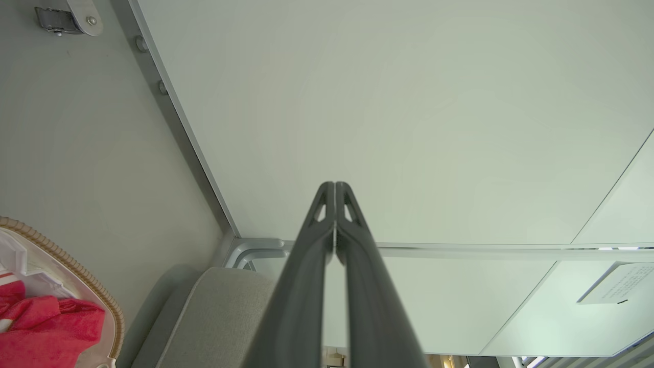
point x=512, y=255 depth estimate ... 809 mm
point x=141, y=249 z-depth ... 584 mm
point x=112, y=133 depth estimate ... 515 mm
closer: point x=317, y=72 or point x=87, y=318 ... point x=87, y=318
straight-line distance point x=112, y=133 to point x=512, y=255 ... 1175 mm
